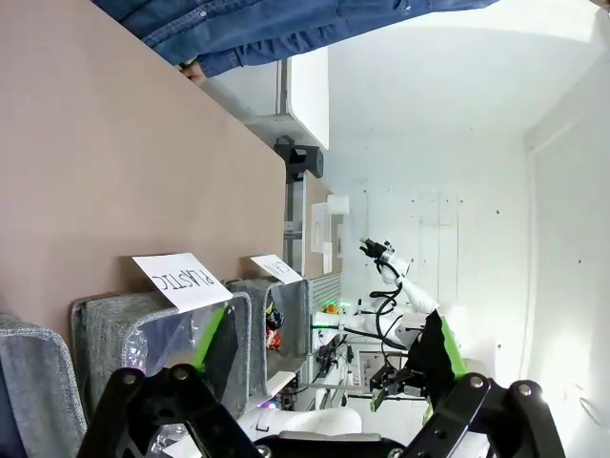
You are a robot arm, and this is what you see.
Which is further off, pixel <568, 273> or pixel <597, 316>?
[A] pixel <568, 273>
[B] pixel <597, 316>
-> A
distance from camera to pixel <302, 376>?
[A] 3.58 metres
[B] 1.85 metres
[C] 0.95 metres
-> B
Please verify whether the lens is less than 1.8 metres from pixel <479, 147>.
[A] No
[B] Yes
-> A
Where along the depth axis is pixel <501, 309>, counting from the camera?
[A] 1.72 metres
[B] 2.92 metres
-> B
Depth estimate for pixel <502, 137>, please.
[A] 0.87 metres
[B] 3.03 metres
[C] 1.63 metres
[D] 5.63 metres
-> B
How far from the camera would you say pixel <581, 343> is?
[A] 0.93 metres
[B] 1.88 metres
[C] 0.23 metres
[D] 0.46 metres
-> B
